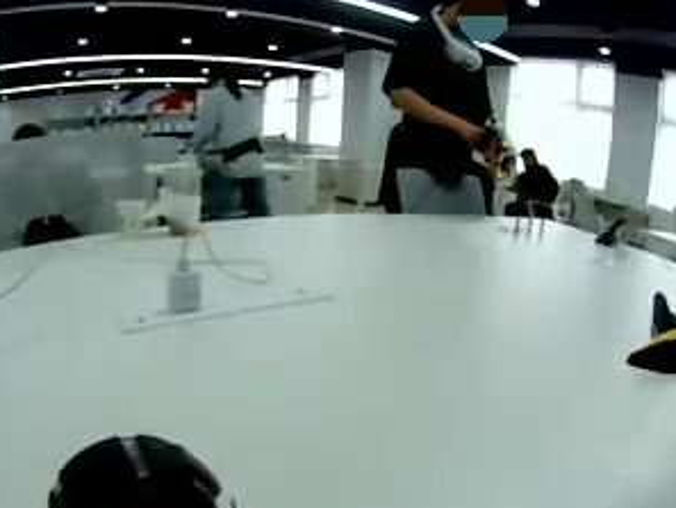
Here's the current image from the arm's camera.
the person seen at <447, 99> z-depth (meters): 1.66
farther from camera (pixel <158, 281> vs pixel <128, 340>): pixel <158, 281>
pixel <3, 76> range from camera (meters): 5.14
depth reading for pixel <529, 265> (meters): 1.08
